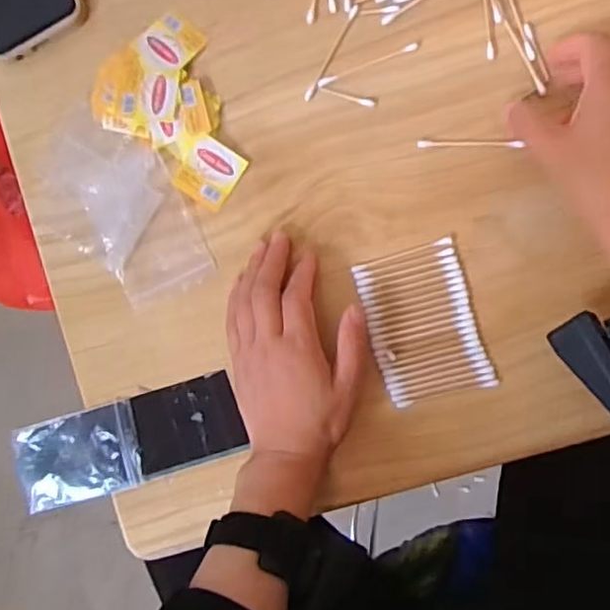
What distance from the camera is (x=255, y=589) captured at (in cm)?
34.4

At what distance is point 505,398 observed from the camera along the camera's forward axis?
415 mm

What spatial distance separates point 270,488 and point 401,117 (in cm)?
26.2

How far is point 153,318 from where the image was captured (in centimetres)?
45.5

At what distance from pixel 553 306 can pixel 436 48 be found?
0.192 meters

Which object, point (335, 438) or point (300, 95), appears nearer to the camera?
point (335, 438)

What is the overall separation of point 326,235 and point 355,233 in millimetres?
21

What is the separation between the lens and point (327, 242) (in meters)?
0.436

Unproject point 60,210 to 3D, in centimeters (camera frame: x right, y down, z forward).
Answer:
(-18.3, -7.0, 47.4)

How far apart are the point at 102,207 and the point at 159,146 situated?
60 millimetres

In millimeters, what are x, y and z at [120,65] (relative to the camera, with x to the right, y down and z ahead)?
(-132, -171, 458)

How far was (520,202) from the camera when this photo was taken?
41.6 cm

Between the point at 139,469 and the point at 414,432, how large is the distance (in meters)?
0.202

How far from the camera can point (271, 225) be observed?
0.446 meters

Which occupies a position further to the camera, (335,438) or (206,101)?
(206,101)

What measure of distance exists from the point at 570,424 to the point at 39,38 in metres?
0.469

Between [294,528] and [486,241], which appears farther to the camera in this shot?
[486,241]

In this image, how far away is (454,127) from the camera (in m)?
0.426

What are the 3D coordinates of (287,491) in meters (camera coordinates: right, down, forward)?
(-0.010, 0.114, 0.375)

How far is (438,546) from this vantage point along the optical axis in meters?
0.507

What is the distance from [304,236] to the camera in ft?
1.439
